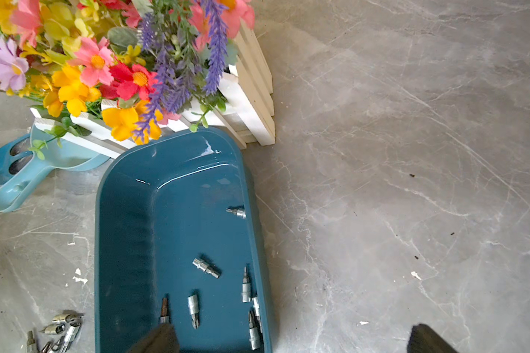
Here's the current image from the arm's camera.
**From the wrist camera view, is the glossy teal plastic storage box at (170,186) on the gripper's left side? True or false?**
true

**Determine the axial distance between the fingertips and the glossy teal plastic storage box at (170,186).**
0.227 m

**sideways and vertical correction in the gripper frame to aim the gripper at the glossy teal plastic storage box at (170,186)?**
left by 0.154 m and down by 0.047 m

